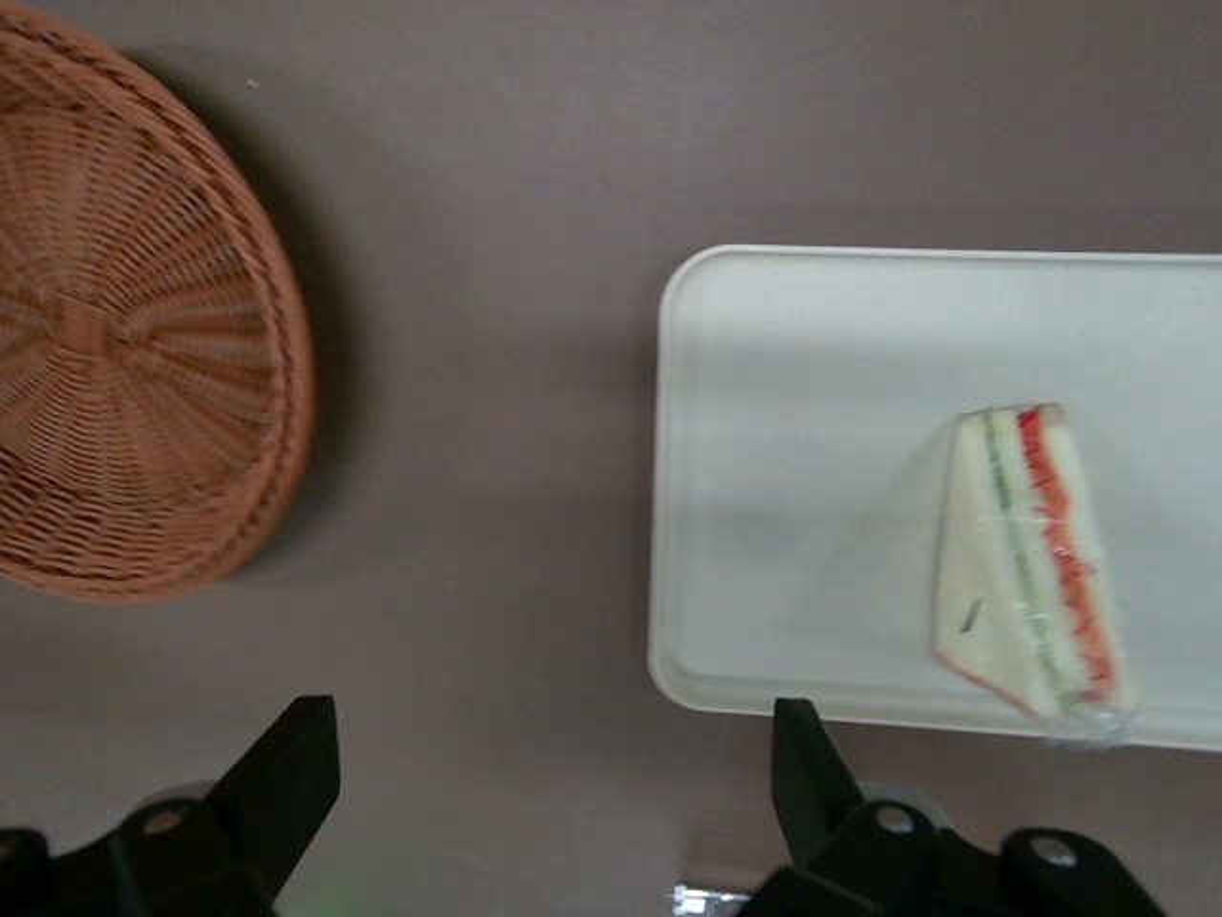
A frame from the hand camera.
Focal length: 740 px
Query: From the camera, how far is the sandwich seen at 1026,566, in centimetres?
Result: 33.0 cm
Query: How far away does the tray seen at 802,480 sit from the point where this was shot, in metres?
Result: 0.396 m
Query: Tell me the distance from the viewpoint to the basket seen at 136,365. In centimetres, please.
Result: 40.5 cm
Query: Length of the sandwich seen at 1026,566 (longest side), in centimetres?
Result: 15.0 cm
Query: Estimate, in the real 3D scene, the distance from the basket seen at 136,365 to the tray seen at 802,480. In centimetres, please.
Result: 37.0 cm
